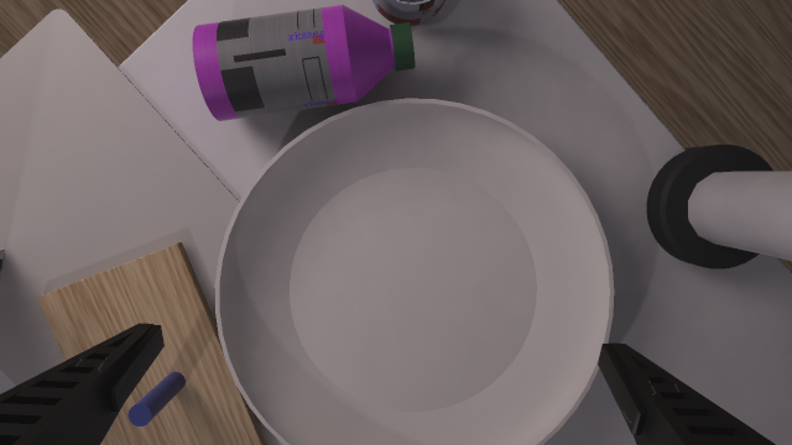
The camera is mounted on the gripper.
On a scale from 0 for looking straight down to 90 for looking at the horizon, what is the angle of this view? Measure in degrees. 5 deg
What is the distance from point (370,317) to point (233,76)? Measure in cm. 19.4 cm
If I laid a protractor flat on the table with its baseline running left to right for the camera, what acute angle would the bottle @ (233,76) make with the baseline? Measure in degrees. 8 deg
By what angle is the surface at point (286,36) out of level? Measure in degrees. 17 deg
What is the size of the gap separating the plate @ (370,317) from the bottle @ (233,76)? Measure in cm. 0.4 cm
